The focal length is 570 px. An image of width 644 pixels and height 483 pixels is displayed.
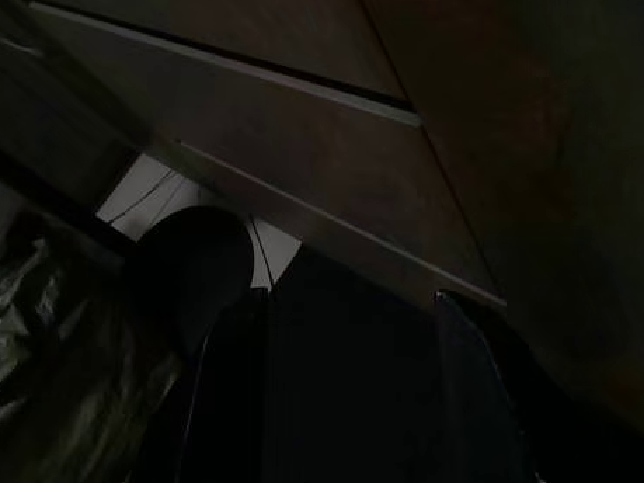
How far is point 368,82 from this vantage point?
25.4 centimetres

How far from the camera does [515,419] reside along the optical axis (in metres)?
0.076

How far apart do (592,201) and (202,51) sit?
24.7cm

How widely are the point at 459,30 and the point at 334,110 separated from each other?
0.134 meters

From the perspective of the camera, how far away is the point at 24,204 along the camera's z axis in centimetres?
81.6

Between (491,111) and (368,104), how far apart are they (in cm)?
7.7

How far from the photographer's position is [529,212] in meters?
0.274

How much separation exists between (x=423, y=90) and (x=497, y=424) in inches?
6.81

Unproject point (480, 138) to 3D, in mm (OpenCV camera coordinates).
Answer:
(66, -43, 236)

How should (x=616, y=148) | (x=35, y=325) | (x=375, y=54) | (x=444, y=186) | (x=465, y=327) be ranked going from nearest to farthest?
(x=465, y=327) < (x=616, y=148) < (x=375, y=54) < (x=444, y=186) < (x=35, y=325)

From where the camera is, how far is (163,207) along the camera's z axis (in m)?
1.203

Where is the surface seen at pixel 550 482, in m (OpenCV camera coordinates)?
(0.027, 0.028, 0.068)

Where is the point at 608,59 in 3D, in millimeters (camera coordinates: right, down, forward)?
(78, -50, 155)

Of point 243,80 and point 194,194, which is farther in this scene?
point 194,194

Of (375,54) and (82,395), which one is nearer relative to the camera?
(375,54)

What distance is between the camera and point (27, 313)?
76.5 cm

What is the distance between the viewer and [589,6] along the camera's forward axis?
0.465 feet

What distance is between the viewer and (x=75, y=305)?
84.2cm

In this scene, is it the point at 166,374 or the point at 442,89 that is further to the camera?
the point at 166,374

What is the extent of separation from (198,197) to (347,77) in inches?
36.69

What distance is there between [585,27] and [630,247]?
12.9 centimetres

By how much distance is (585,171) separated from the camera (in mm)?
212

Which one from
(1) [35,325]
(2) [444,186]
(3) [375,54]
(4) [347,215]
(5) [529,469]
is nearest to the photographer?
(5) [529,469]
